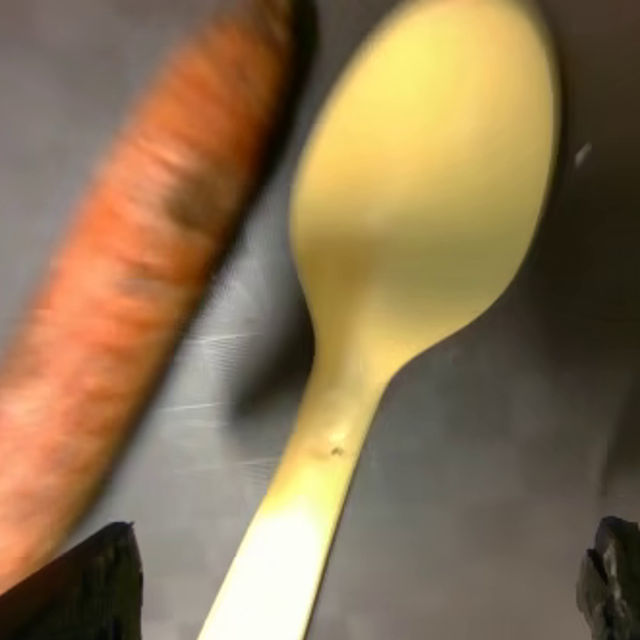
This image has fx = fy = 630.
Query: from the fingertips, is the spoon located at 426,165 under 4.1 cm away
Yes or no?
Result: no
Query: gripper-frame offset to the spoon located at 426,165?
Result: 1.0 cm to the right, 5.8 cm up, 1.4 cm forward
